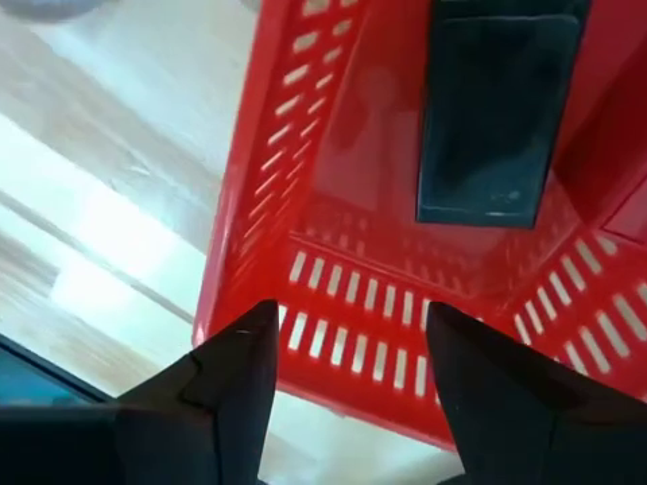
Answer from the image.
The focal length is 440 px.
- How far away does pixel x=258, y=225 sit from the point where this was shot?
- 115 millimetres
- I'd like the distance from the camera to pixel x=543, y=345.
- 142 millimetres
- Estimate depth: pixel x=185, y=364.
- 72 millimetres
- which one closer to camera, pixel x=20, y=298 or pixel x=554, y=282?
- Pixel x=554, y=282
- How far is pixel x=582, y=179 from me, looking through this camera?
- 118 millimetres
